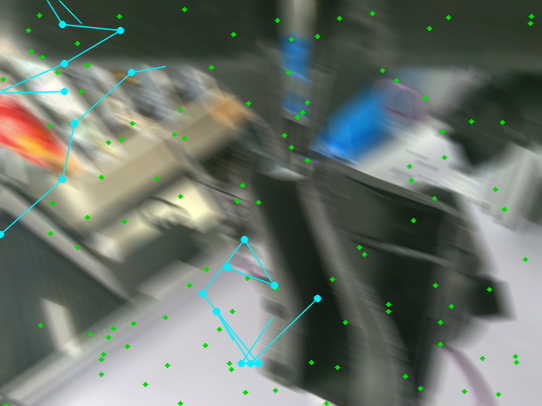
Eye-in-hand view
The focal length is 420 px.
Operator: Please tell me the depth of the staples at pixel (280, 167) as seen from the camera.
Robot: 0.15 m
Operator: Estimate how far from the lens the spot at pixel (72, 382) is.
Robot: 0.81 m
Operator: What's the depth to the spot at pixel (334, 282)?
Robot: 0.20 m
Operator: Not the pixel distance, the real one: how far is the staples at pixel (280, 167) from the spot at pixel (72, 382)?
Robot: 0.84 m
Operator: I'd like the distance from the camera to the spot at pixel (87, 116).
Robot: 3.56 m
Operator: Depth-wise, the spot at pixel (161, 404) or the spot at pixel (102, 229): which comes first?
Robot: the spot at pixel (161, 404)
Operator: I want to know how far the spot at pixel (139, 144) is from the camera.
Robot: 3.90 m
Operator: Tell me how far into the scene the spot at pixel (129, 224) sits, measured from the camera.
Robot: 4.29 m
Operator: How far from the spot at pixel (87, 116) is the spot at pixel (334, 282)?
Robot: 3.77 m
